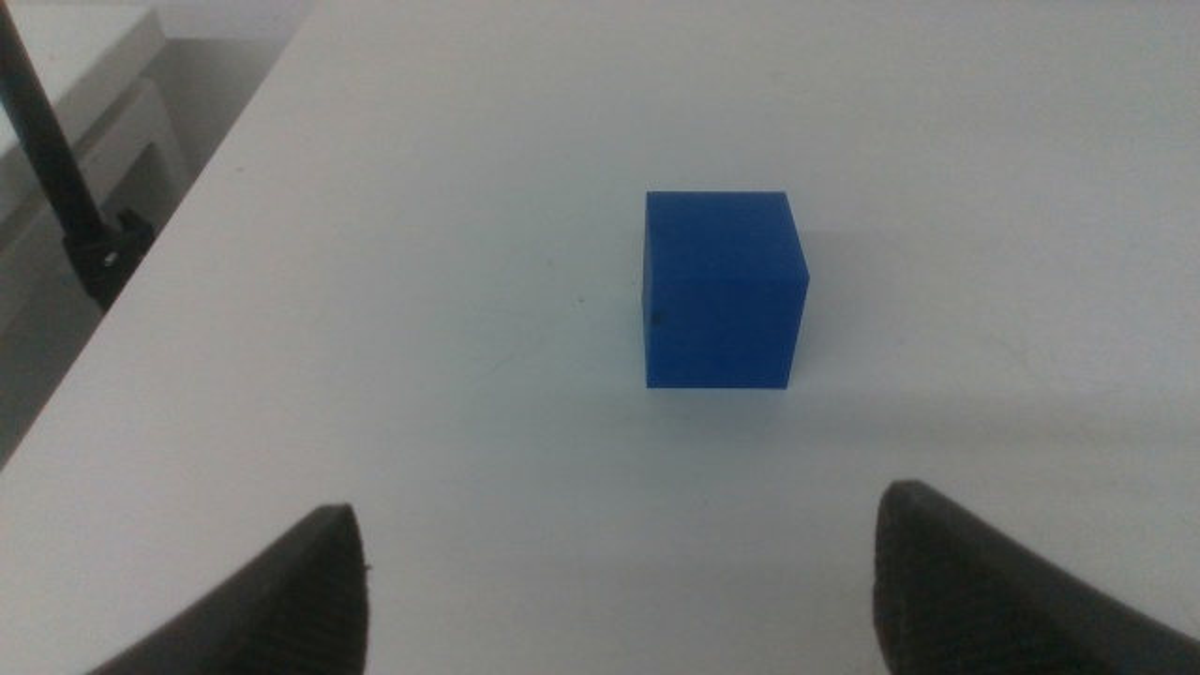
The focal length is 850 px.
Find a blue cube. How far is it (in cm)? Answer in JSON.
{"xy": [726, 270], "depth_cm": 25.7}
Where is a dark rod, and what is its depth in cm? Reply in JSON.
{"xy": [27, 104], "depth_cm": 40.4}
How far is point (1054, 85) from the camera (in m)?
0.454
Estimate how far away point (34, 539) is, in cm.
24.8
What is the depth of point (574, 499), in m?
0.257
